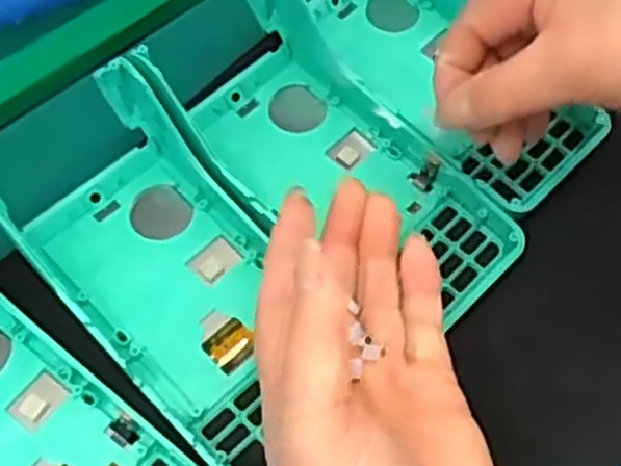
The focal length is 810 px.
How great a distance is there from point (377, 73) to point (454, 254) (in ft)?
0.315

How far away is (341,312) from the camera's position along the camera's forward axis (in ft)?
0.804

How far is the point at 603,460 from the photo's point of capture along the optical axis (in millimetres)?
323

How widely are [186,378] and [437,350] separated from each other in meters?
0.101

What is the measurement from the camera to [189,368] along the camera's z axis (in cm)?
32.4

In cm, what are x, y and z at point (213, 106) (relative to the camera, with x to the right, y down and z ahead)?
(-4.5, -5.9, 37.6)

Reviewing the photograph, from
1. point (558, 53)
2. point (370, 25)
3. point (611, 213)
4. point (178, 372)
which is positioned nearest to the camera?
point (558, 53)

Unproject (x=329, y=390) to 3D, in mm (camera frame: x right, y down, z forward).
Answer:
(5, 45, 232)

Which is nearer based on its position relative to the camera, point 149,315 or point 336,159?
point 149,315

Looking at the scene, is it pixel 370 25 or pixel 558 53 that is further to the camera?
pixel 370 25

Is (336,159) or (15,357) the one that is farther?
(336,159)

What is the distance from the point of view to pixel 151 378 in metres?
0.321

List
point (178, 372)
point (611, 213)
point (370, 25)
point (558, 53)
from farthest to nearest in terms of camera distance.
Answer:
1. point (370, 25)
2. point (611, 213)
3. point (178, 372)
4. point (558, 53)

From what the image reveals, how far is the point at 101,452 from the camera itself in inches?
12.19

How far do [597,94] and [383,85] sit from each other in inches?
4.59

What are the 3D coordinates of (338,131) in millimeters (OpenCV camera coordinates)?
(13, -47, 374)

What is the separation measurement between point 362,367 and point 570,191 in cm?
14.0

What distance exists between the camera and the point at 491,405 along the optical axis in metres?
0.329

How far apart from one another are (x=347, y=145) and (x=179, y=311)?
0.353ft

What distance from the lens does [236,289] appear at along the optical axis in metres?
0.339

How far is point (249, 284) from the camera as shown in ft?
1.114

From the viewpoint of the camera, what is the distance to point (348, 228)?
299 millimetres

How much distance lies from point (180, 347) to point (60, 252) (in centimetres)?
6.7
